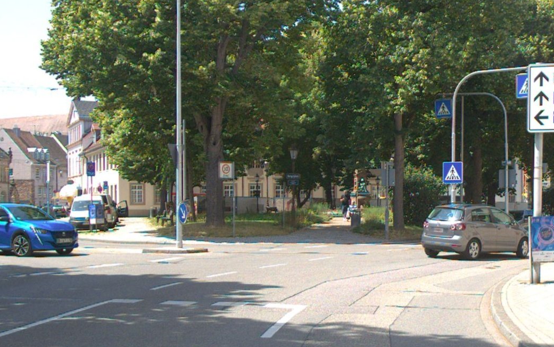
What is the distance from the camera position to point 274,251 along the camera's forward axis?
28.4 metres

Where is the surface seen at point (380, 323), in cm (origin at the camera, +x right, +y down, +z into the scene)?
(138, 191, 1132)

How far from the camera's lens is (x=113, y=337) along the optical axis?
10.3m

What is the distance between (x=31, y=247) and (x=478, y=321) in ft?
54.6

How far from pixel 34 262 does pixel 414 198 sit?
27.1 metres

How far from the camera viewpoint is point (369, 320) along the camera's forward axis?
11.8 metres

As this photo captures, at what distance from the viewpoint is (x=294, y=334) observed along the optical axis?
34.6 ft

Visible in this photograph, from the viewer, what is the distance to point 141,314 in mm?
12341

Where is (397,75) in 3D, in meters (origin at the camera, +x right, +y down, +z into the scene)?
(5.67, -4.40, 40.31)

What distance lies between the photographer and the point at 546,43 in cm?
4687

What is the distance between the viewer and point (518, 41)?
4696cm

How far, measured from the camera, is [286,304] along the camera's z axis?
44.7ft

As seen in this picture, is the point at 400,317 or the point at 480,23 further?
the point at 480,23

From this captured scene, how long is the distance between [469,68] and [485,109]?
392 cm

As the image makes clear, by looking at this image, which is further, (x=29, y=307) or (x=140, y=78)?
(x=140, y=78)

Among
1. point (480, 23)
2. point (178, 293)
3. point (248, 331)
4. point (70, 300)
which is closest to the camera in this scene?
point (248, 331)

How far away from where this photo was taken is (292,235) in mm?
37550

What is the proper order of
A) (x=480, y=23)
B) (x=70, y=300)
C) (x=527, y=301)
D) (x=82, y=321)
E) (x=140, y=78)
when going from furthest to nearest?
(x=480, y=23) > (x=140, y=78) > (x=70, y=300) > (x=527, y=301) > (x=82, y=321)

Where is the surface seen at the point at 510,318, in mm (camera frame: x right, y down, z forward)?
(3103, 1838, 11174)

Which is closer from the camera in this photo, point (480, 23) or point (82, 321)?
point (82, 321)

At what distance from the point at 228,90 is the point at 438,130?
15425mm

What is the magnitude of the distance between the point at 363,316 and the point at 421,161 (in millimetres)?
39641

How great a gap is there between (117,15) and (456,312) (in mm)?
26449
